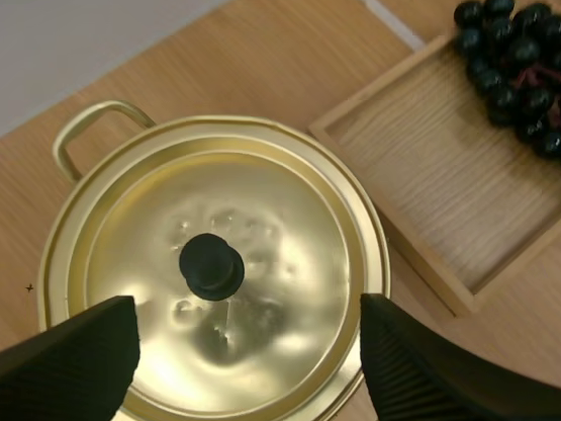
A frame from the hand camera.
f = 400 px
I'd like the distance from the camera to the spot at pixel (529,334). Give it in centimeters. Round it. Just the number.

25

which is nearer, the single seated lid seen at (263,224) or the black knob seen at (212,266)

black knob

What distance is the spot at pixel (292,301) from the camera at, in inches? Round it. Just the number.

7

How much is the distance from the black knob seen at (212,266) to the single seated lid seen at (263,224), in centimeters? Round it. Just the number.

4

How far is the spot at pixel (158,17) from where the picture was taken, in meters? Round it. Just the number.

0.31

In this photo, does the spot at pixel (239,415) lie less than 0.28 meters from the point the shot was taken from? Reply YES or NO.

YES

